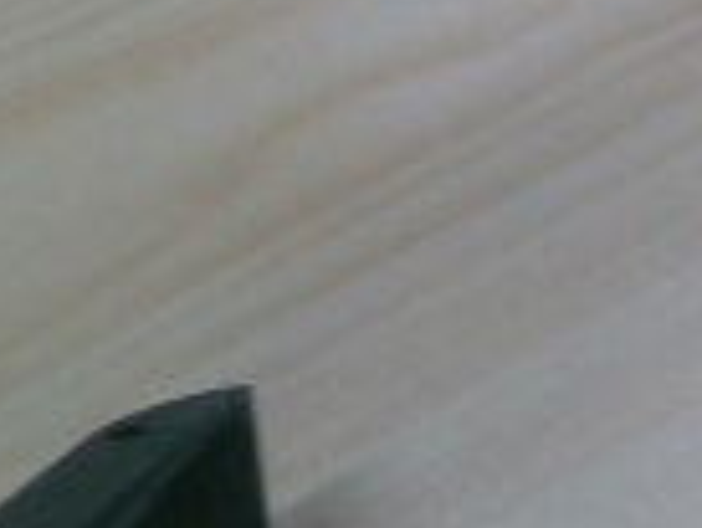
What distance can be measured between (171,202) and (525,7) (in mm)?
47

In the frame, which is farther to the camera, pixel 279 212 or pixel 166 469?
pixel 279 212

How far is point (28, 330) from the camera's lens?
13.0 cm

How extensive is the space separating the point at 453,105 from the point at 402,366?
33 mm

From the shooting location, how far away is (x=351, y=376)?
11.9cm

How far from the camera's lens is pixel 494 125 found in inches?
5.14

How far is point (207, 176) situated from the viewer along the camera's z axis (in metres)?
0.14

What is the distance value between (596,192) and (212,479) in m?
0.06

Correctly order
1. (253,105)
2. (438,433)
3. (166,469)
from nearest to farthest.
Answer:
(166,469) < (438,433) < (253,105)

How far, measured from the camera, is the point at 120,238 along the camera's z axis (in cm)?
13.3

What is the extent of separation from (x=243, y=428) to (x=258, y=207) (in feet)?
0.15

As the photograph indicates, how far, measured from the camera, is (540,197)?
12.5cm

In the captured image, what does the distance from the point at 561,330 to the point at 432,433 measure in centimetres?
1.7

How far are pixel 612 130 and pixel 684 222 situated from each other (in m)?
0.01

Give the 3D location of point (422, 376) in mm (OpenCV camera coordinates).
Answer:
(8, 12, 117)

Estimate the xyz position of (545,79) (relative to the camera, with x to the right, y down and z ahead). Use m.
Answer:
(0.023, -0.022, 0.132)

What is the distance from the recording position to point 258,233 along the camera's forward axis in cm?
13.0

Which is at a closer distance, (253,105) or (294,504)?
(294,504)

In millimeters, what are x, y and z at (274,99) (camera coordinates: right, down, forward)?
(-8, -19, 139)

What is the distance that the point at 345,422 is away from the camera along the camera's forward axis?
4.61 inches

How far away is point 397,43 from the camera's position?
139mm

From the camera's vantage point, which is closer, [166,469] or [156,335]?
[166,469]

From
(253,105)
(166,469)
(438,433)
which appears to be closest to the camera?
(166,469)
